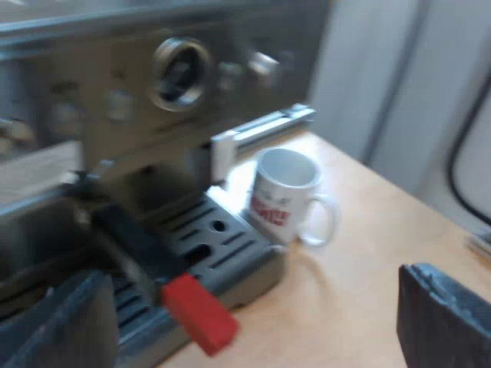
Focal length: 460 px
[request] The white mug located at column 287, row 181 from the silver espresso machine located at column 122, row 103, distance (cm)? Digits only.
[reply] 37.6
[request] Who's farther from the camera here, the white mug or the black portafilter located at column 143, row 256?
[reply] white mug
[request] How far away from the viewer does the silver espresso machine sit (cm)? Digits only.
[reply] 25.6
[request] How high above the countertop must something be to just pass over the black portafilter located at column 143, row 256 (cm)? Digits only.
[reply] 23.5
